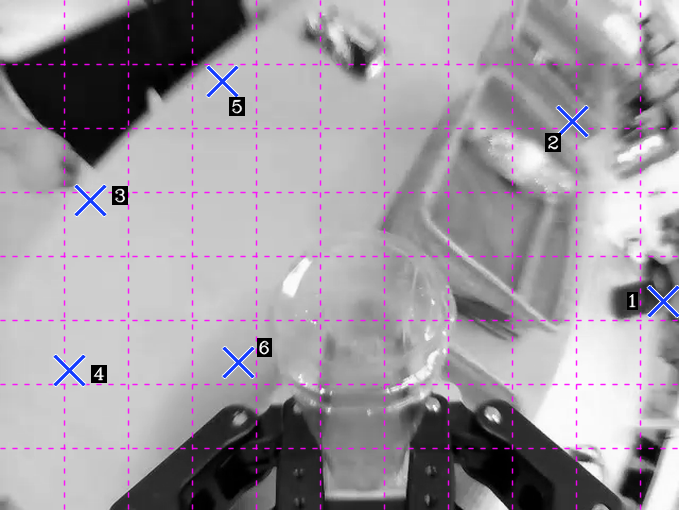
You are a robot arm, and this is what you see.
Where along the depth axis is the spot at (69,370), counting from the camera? 28.3 cm from the camera.
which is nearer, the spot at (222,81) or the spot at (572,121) The closer one is the spot at (222,81).
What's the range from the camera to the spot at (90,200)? The depth is 32.6 cm.
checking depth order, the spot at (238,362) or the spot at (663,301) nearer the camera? Should be the spot at (238,362).
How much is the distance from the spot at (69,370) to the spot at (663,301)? Roughly 122.8 cm in a straight line.
